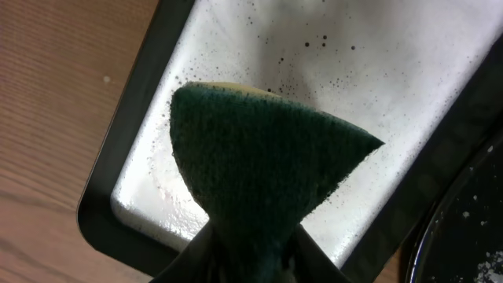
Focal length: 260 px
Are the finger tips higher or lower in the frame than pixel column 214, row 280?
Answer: Higher.
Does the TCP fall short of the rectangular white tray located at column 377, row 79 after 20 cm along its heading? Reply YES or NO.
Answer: NO.
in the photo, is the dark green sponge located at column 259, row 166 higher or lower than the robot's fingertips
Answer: Higher.
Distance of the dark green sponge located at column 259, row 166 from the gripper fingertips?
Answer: 3.7 cm.
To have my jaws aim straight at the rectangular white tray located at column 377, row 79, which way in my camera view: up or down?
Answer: Up.
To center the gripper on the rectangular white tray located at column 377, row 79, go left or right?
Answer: Right.
